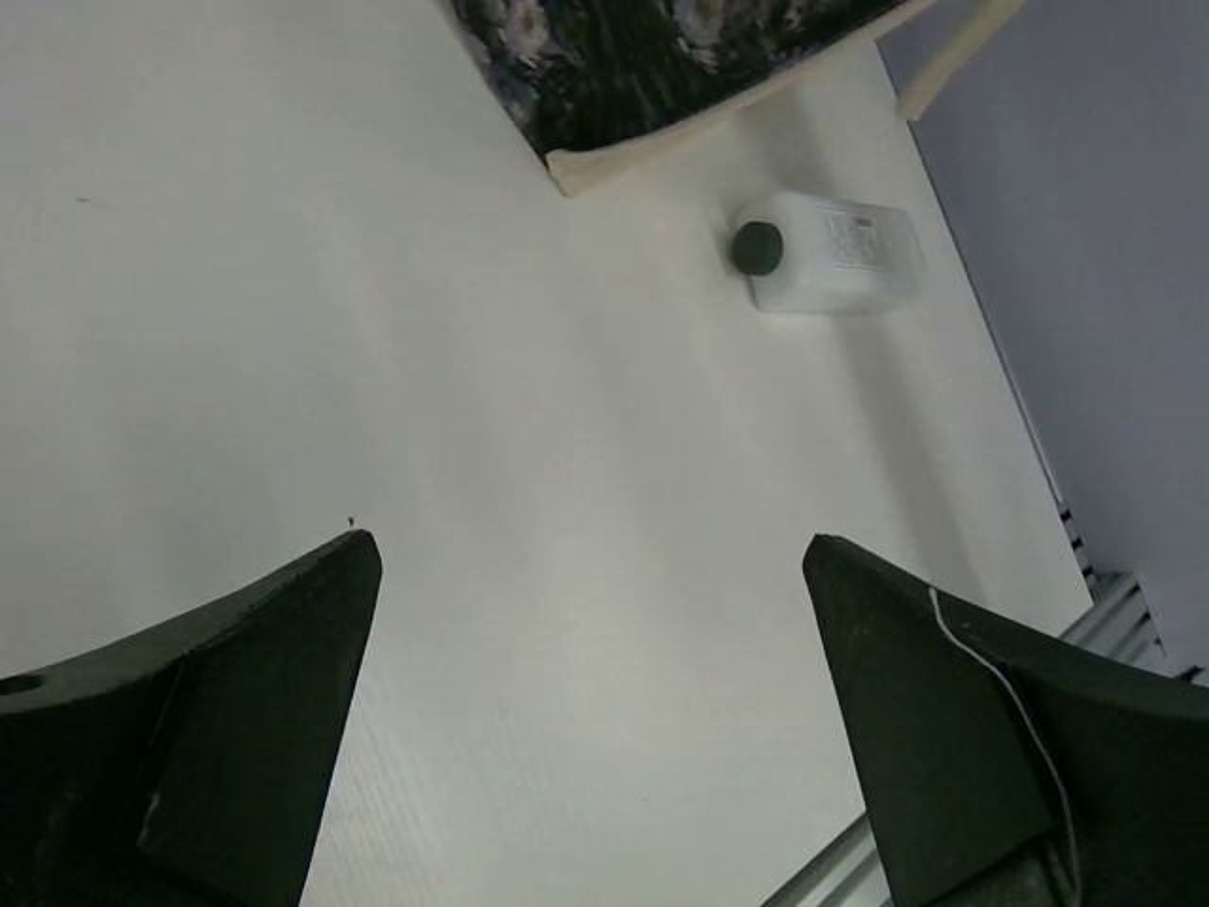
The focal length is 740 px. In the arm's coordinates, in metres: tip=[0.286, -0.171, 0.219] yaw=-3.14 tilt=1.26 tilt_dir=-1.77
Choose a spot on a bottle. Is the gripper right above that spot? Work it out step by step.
Bottle: pixel (813, 254)
Spot straight below the gripper: (337, 636)
Gap right in the picture ~ 0.267 m
Gap up in the picture ~ 0.268 m
Picture right, in the arm's axes = (cos(yaw), sin(yaw)) = (cos(-3.14), sin(-3.14)) = (-1.000, -0.002)
Picture up, in the arm's axes = (-sin(yaw), cos(yaw)) = (0.002, -1.000)
Move = gap right * picture right + gap up * picture up = 0.267 * (-1.000, -0.002) + 0.268 * (0.002, -1.000) = (-0.266, -0.269) m
New position = tip + move = (0.286, -0.171) + (-0.266, -0.269) = (0.020, -0.440) m
Distance to move = sqrt((-0.266)**2 + (-0.269)**2) = 0.378 m
Lined up (within 0.02 m)? 0.378 >= 0.02, so no
